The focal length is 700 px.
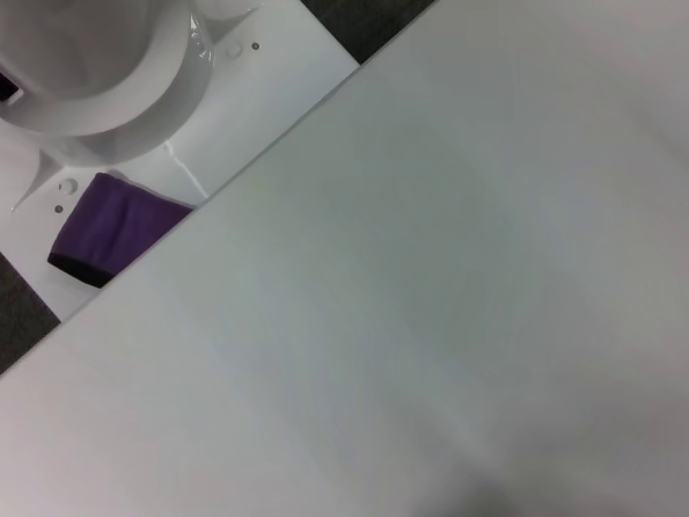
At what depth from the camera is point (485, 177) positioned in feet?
0.661

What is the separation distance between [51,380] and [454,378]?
10.9 cm

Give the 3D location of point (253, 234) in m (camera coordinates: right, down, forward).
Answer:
(-0.026, -0.007, 0.198)

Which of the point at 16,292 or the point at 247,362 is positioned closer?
the point at 247,362

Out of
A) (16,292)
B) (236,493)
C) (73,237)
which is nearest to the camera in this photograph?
(236,493)

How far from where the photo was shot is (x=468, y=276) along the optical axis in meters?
0.198

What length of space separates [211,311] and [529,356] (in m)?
0.089

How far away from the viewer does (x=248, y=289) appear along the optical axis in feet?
0.644

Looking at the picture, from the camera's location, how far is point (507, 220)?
7.87 inches

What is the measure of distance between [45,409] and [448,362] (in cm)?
10.9

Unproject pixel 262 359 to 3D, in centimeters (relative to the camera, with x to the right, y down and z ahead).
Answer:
(-2.3, 2.8, 19.4)

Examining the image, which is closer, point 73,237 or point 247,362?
point 247,362

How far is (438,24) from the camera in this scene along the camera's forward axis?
0.679 feet

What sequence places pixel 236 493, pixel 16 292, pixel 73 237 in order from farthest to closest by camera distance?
pixel 16 292, pixel 73 237, pixel 236 493

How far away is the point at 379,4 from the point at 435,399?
0.889m

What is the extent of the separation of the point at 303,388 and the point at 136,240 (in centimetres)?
49.0

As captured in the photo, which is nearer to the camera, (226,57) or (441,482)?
(441,482)

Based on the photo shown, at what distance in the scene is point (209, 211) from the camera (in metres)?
0.199

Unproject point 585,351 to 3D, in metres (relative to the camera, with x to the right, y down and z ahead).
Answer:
(0.067, 0.026, 0.196)

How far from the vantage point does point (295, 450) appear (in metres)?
0.191

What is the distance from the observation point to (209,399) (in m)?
0.192

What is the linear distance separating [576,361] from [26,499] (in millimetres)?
152

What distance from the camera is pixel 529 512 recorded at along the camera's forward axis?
0.623 ft
